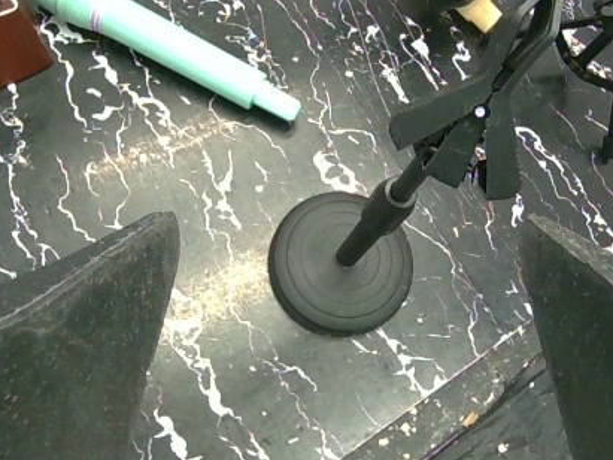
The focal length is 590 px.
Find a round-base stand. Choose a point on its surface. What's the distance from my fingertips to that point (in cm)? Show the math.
Where the fingertips would meet: at (348, 230), depth: about 14.9 cm
Round-base stand: at (331, 299), depth: about 41.8 cm
Forward = object depth - fingertip depth = 41.8 - 14.9 = 26.9 cm
Right of the fingertips: about -1.5 cm
Down from the fingertips: about 8.2 cm
Distance = sqrt(forward^2 + right^2 + down^2) = sqrt(26.9^2 + (-1.5)^2 + 8.2^2) = 28.2 cm
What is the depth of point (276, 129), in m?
0.481
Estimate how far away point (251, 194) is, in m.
0.453
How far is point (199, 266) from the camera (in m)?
0.421
